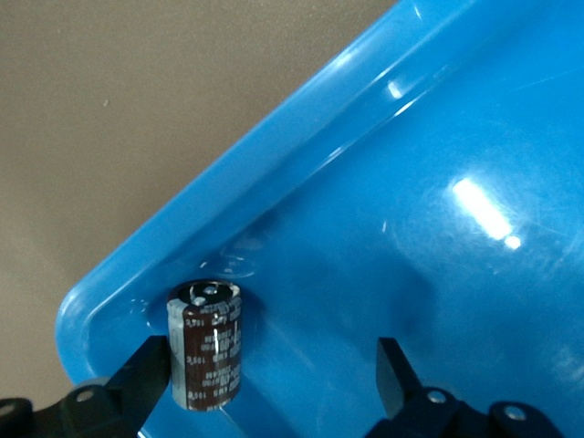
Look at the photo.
Query: the depth at the dark brown capacitor? In mm, please. Roughly is fine. Return JSON.
Result: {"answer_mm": 137}
Query: What would you say the width of the dark brown capacitor is? In mm, please. Roughly is fine. Return JSON.
Result: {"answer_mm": 28}
Query: Guess the length of the dark brown capacitor. In mm, please. Roughly is fine. Return JSON.
Result: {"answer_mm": 53}
